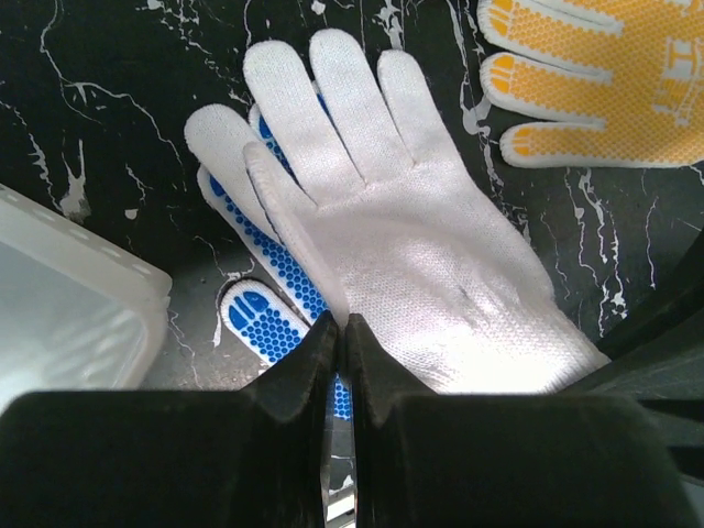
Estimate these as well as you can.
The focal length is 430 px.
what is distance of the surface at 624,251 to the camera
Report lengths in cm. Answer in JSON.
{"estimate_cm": 28.1}
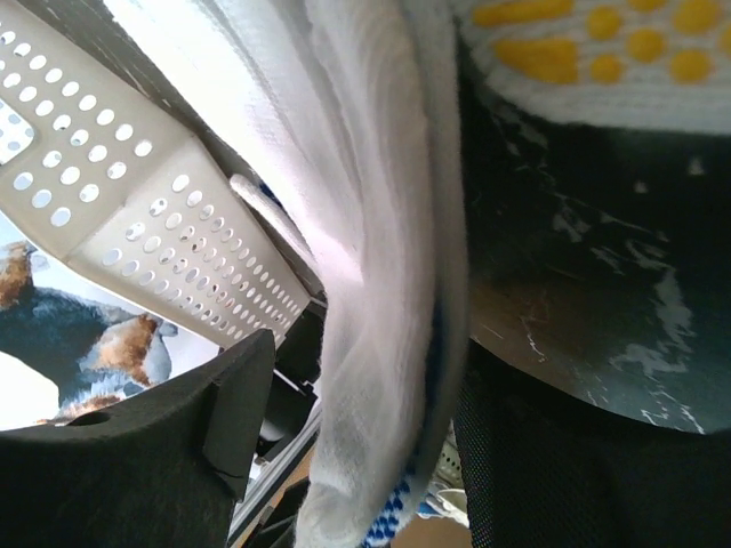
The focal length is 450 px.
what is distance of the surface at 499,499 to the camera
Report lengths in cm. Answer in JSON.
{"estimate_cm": 8.5}
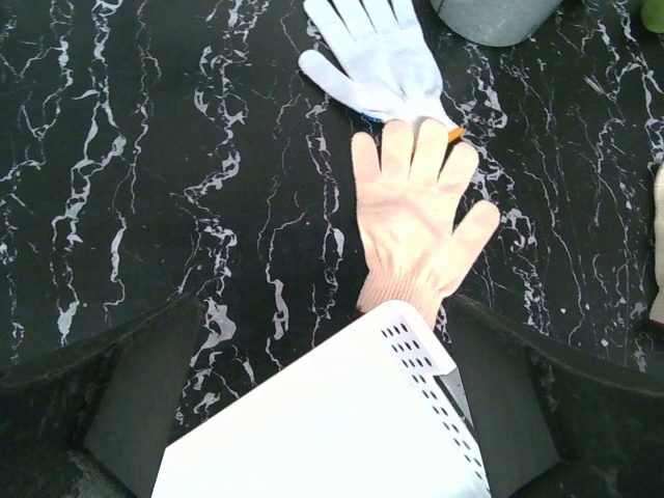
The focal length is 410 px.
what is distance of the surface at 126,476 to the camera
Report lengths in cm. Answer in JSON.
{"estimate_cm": 9.7}
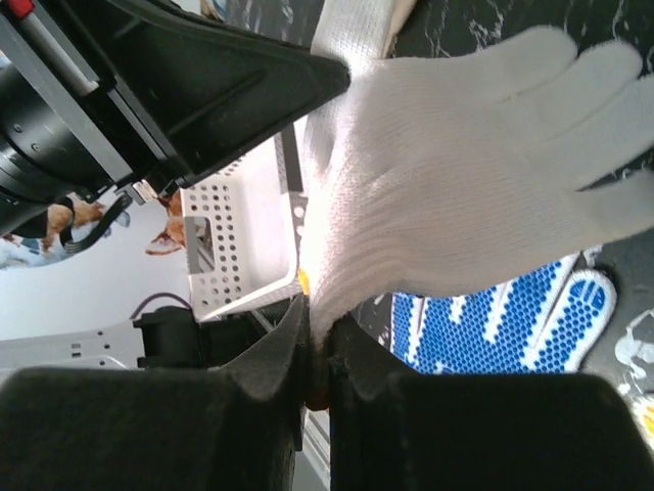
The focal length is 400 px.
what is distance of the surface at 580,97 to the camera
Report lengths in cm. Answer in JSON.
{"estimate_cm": 19.0}
